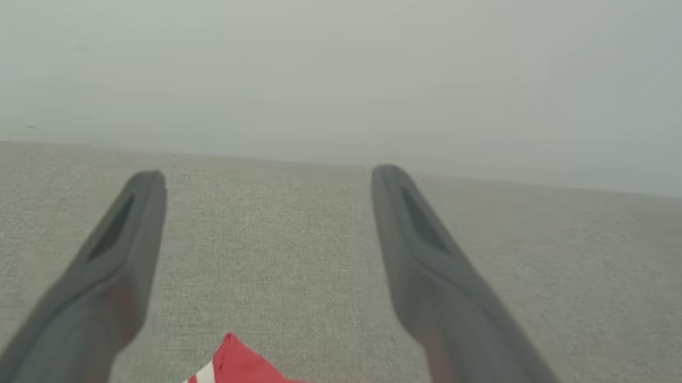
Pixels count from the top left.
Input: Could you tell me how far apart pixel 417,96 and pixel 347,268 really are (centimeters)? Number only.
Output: 34.9
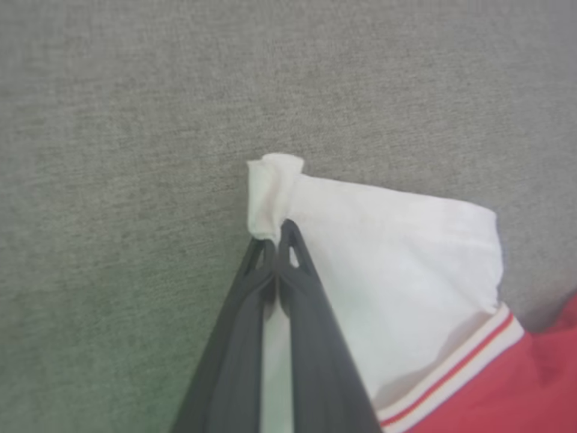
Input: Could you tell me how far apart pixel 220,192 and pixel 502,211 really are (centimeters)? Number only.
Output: 14.5
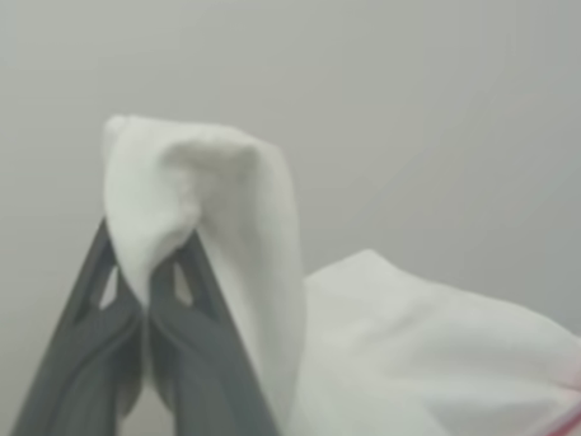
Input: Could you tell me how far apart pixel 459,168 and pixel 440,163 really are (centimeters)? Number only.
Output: 2.1
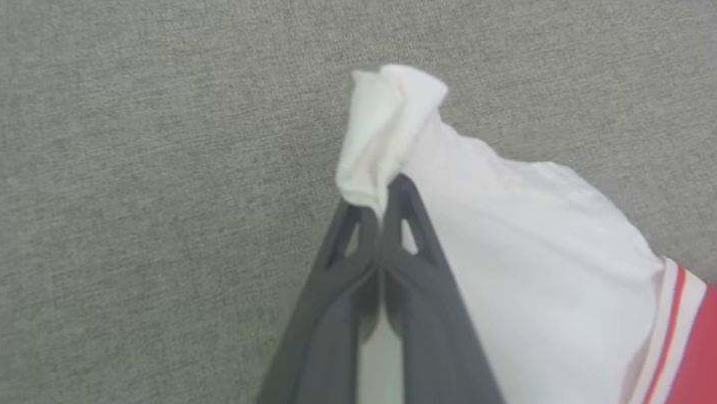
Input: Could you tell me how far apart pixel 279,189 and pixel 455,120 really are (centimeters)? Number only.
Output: 7.3
